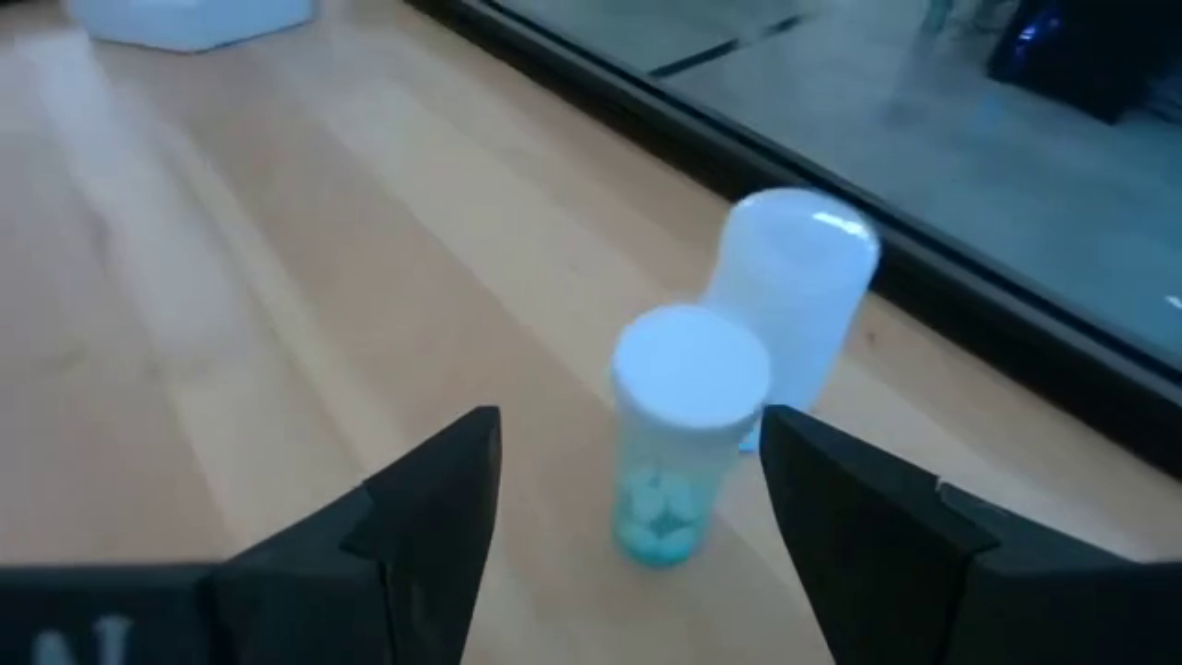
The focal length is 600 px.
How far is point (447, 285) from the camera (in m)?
0.198
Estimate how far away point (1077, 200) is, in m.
1.459
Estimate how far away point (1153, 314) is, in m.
1.191
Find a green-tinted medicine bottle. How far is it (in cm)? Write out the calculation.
Pixel: (669, 453)
Edges: (617, 435), (745, 435)
Span in pixels = 745 - 617 = 128 px
Real span ≈ 2.3 cm
Distance = focal length * real span / span in pixels = 600 * 2.3 / 128 = 10.8 cm
